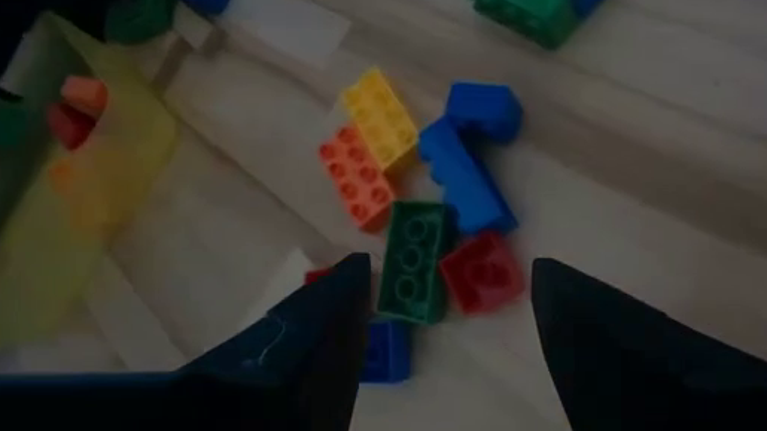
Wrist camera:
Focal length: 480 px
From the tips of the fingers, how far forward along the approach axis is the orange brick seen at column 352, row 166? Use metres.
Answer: 0.186 m
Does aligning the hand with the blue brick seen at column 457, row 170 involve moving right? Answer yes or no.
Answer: yes
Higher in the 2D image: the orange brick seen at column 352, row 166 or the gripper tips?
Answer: the orange brick seen at column 352, row 166
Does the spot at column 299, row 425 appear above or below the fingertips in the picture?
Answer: below
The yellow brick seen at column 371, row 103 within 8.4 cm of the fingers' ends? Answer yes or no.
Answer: no
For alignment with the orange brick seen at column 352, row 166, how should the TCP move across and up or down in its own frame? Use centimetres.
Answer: left by 4.7 cm; down by 3.6 cm
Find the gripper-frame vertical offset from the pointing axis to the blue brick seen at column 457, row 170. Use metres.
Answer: down by 0.023 m
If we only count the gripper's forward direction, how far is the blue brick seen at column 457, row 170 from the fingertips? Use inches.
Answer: 5.5 in
